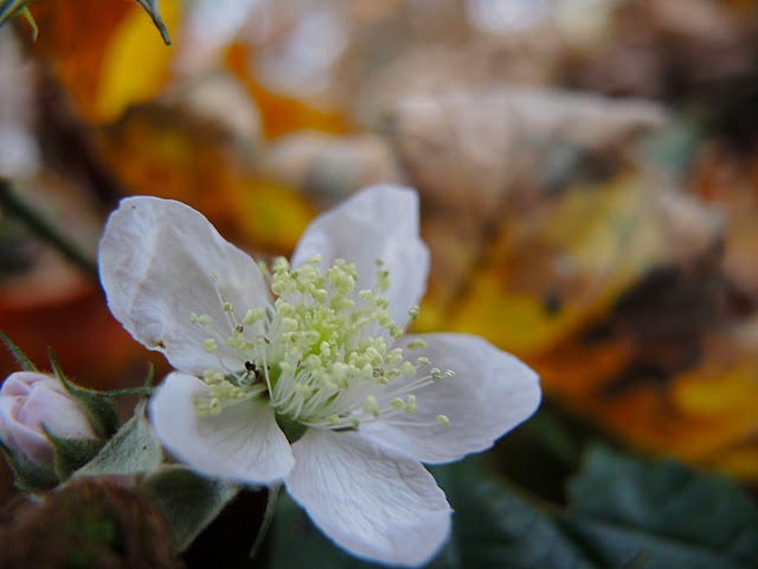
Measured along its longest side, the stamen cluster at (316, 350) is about 1.7 cm.
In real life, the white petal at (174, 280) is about 1.2 cm long.
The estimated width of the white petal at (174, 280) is 0.8 cm.
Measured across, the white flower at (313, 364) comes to 2.7 cm.
